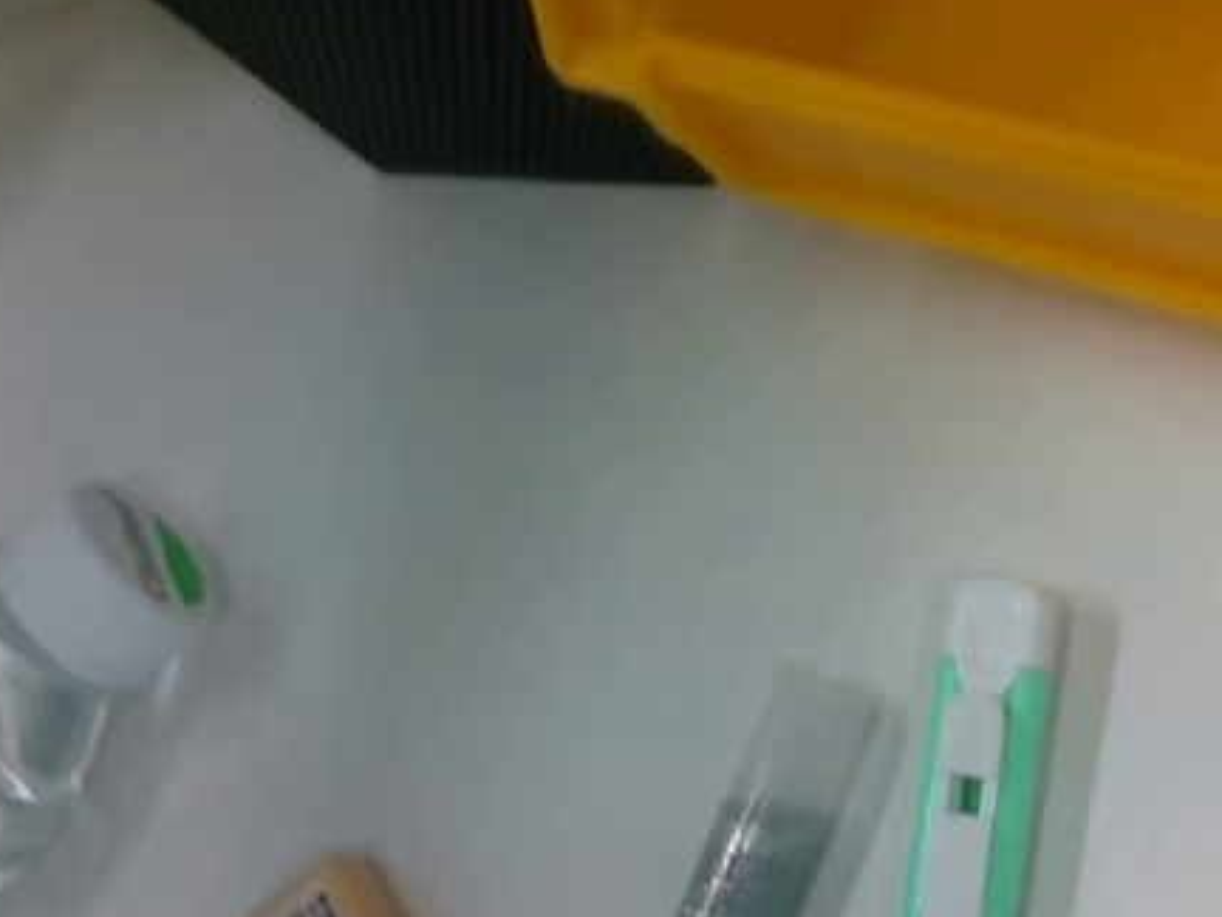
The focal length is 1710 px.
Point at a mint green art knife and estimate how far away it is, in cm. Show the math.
Position in the image: (994, 691)
Opposite edges: (915, 847), (1030, 864)
Size in the image = √((1030 - 915)² + (864 - 847)²) = 116 px
Physical size ≈ 1.5 cm
Distance from the camera = focal length · physical size / size in the image = 1710 · 1.5 / 116 = 22.1 cm
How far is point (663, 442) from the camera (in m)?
0.280
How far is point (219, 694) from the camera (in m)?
0.296
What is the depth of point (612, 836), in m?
0.262
